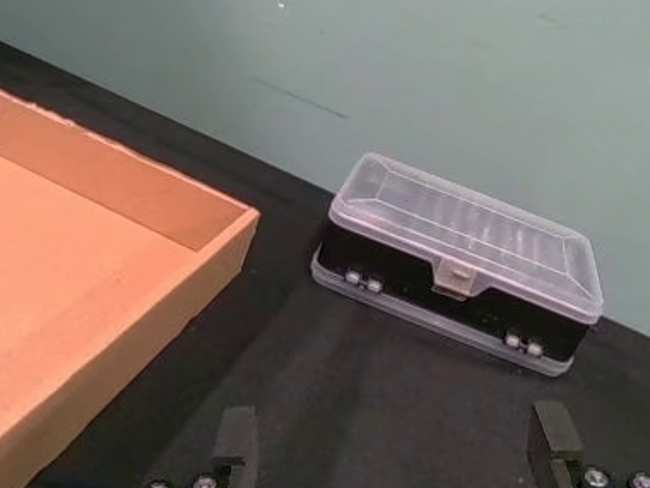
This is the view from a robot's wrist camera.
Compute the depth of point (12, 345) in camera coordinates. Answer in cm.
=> Roughly 28.2 cm from the viewpoint.
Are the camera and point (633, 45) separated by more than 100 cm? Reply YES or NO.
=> NO.
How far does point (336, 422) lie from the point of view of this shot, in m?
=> Around 0.303 m.
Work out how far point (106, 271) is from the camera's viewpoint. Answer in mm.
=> Close to 338 mm.
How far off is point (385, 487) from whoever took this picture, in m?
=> Estimated at 0.282 m.
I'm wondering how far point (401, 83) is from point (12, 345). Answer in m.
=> About 0.515 m apart.
